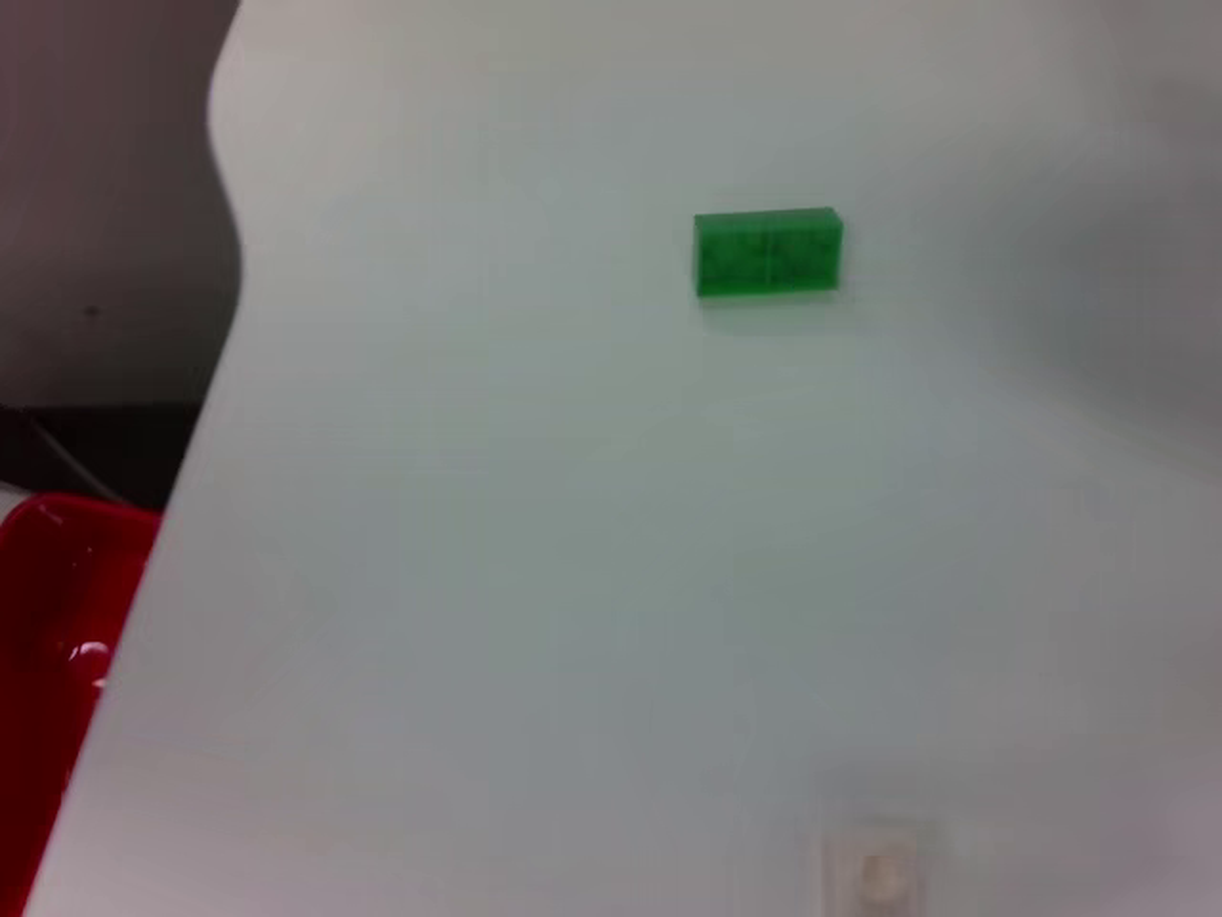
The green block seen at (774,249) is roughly 1.7 centimetres across.
